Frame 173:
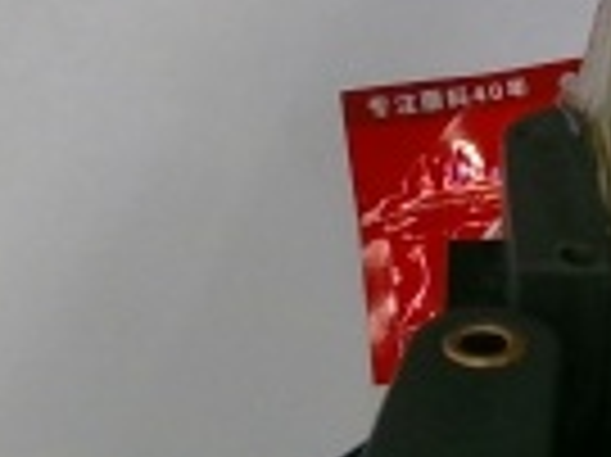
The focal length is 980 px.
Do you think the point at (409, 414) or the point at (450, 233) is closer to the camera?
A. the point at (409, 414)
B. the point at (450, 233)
A.
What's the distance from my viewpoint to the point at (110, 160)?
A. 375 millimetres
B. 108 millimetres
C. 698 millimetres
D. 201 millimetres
A.
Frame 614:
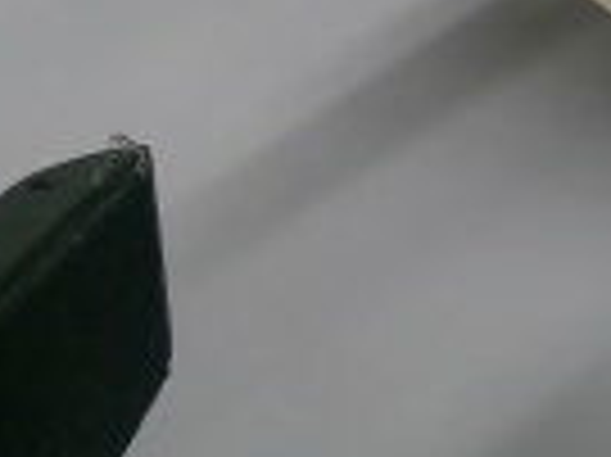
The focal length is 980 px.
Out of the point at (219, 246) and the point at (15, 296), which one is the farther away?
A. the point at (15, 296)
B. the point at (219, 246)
B.
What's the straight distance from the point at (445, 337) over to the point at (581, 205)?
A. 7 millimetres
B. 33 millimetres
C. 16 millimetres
B.
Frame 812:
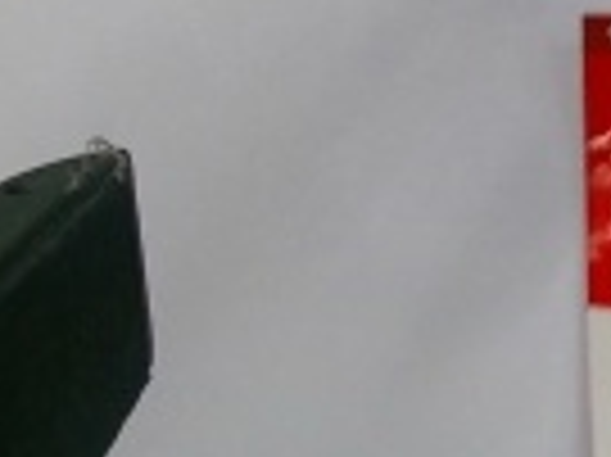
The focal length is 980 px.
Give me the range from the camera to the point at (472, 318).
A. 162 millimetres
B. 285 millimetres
B.
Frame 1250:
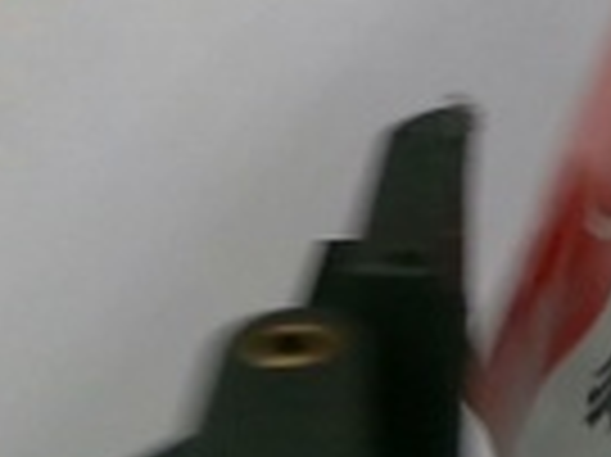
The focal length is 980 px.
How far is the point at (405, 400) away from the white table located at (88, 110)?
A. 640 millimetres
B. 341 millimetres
B.
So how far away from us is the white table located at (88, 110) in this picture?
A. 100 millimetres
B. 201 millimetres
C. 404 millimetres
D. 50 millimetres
C.
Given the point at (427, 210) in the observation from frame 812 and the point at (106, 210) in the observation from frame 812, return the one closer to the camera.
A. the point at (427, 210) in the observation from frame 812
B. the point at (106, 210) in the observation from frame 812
B.
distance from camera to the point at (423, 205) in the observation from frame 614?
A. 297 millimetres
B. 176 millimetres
B.
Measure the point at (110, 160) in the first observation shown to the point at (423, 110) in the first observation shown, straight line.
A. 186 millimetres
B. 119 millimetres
B.
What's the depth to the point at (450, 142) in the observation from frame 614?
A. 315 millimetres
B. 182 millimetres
B.
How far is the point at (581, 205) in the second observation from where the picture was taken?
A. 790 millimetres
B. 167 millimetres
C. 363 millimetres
B.
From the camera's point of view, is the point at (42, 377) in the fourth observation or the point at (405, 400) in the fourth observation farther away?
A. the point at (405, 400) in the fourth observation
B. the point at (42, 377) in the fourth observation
B.
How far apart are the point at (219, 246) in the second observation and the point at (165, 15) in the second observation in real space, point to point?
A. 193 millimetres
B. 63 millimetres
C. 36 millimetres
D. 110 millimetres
B.
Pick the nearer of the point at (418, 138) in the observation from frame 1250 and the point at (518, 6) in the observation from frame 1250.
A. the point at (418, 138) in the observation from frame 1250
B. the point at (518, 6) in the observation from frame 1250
A.
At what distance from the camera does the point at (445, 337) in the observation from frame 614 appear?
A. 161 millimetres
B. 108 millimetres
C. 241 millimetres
A.
